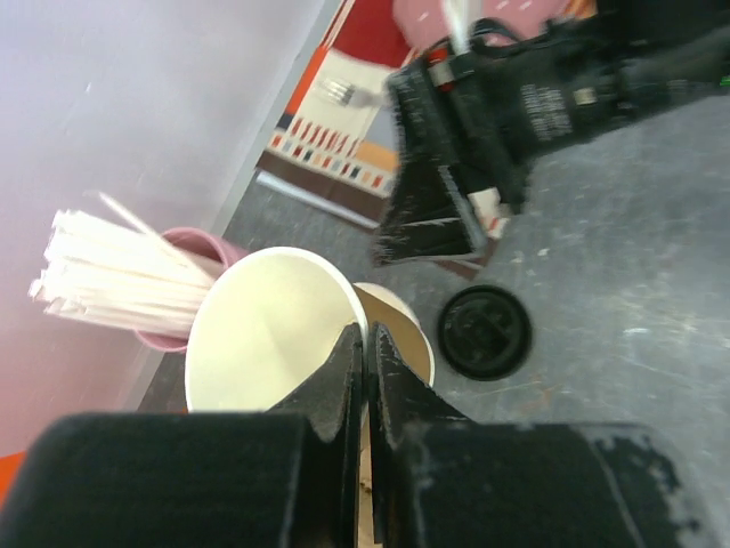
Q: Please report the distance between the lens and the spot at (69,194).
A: 411mm
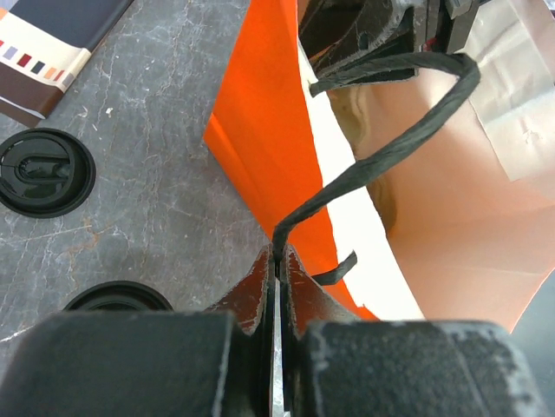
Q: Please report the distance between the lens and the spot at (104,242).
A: 338mm
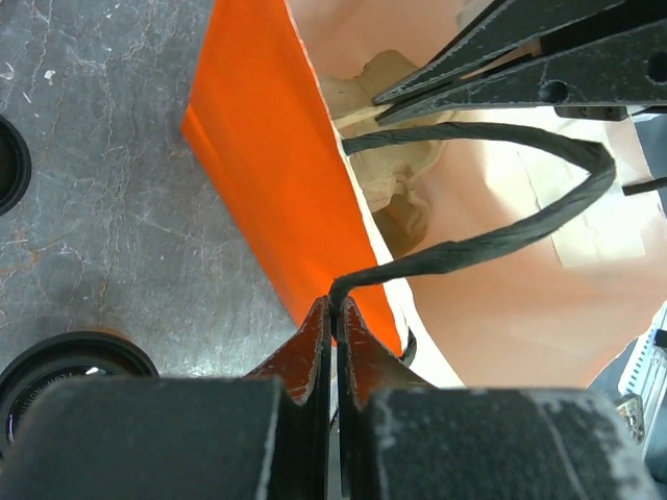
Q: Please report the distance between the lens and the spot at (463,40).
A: 148mm
